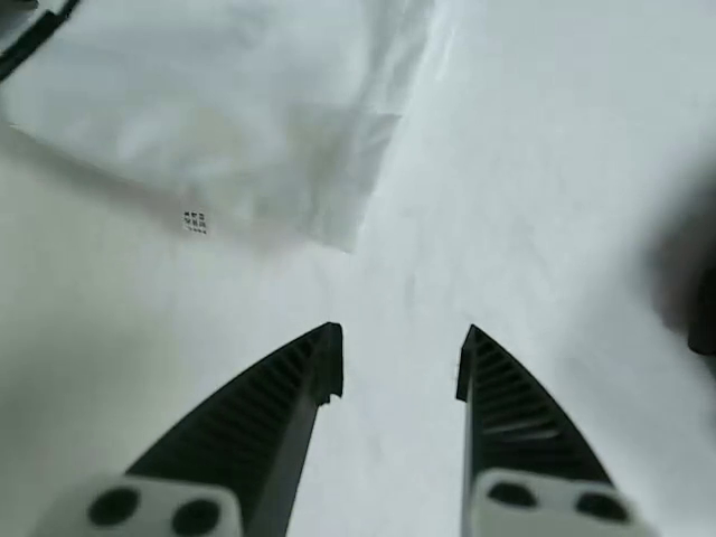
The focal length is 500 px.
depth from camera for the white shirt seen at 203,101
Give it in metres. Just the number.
0.205
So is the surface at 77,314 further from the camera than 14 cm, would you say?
yes
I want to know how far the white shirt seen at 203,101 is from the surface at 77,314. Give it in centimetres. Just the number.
9.8
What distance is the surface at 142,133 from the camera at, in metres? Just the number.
0.202
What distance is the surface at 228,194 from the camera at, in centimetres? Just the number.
20.7
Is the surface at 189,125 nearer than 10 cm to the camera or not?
no
